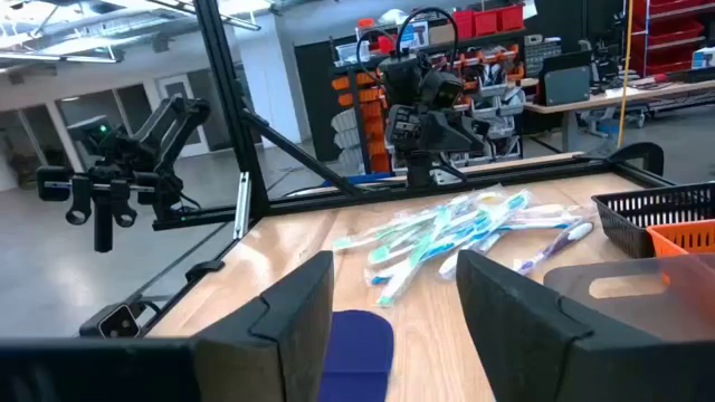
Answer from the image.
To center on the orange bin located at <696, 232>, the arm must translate right.
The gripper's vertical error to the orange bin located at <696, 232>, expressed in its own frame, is 0.10m down.
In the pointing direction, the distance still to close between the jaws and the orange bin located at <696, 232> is 0.23m.
